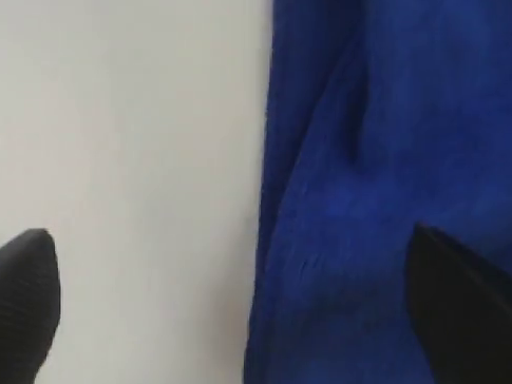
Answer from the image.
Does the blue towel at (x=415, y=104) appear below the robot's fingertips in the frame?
No.

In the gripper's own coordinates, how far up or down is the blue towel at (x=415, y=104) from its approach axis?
Up by 1 inch.

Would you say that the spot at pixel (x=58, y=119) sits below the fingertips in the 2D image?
No.

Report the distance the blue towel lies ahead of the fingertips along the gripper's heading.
2 inches.

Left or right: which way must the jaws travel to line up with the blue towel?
Right.

